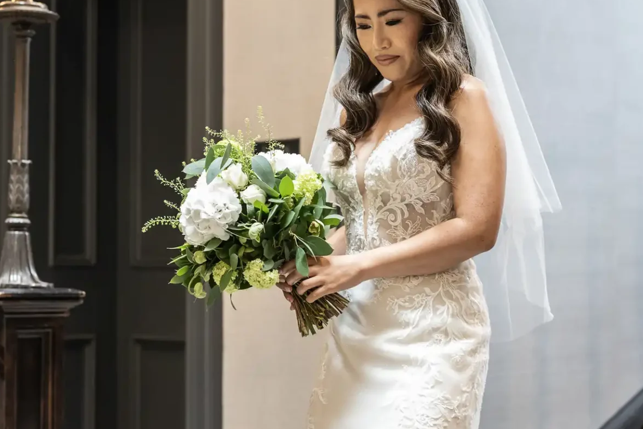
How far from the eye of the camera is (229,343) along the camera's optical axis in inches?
163

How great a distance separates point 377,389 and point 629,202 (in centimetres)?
251

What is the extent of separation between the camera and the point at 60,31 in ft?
17.2

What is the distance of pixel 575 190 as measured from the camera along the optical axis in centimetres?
451

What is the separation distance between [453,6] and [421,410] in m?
0.92

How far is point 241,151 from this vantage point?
250 centimetres

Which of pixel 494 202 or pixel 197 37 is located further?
pixel 197 37

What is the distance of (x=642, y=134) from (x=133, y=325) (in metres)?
2.38

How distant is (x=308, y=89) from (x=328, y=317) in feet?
4.81

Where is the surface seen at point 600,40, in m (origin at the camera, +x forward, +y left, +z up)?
(4.66, -1.11, 0.69)

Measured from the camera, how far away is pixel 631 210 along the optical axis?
4775 millimetres

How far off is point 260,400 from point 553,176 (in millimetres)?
1372

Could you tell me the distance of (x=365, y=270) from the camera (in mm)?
2492

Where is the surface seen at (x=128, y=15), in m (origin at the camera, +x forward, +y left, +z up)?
(5.35, 0.88, 0.91)

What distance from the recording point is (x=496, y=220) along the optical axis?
8.41ft

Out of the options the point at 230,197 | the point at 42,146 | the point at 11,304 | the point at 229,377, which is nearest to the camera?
the point at 230,197

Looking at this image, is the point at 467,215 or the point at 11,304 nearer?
the point at 467,215

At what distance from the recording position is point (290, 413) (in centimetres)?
395

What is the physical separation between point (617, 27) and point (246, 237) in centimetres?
282

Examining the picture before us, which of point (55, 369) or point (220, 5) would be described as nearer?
point (55, 369)

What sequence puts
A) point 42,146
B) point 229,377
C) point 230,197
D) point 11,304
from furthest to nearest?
point 42,146, point 229,377, point 11,304, point 230,197

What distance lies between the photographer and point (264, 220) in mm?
2441

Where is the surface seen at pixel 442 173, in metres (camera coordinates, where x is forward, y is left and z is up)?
(2.60, -0.27, 0.09)
